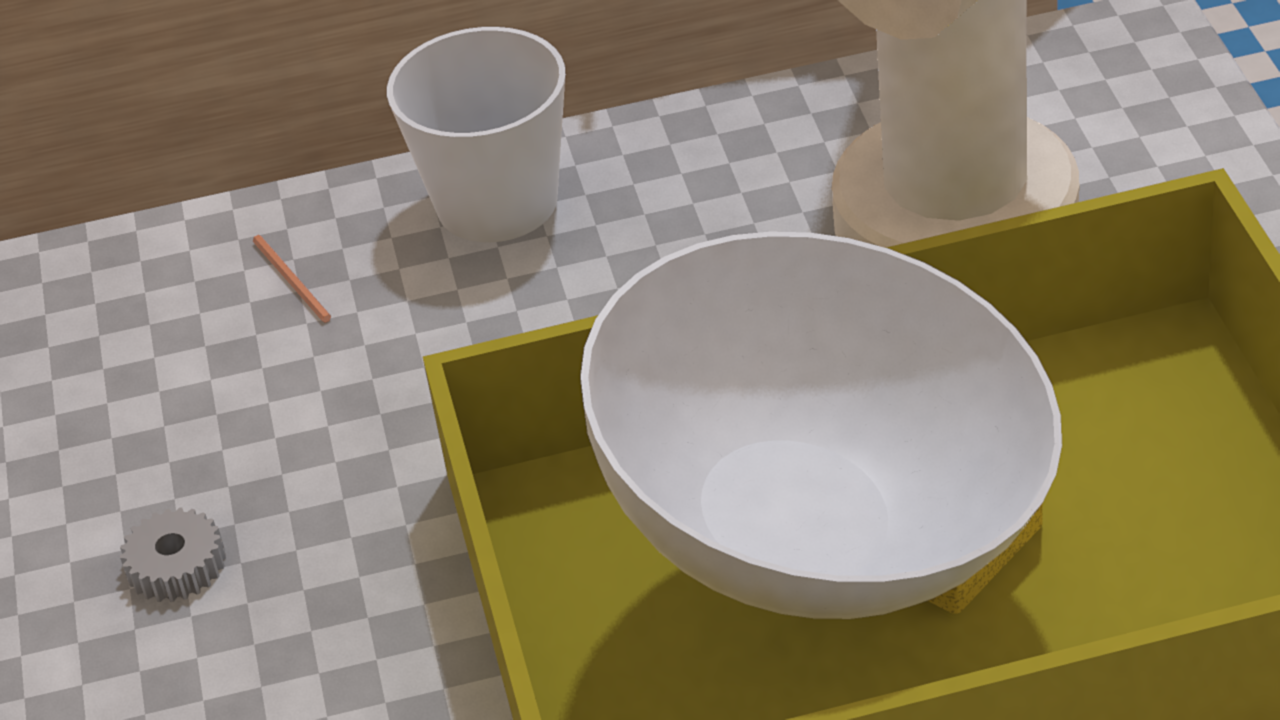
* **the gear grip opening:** 0.04 m
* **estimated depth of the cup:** 1.43 m
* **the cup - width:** 0.08 m
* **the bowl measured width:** 0.19 m
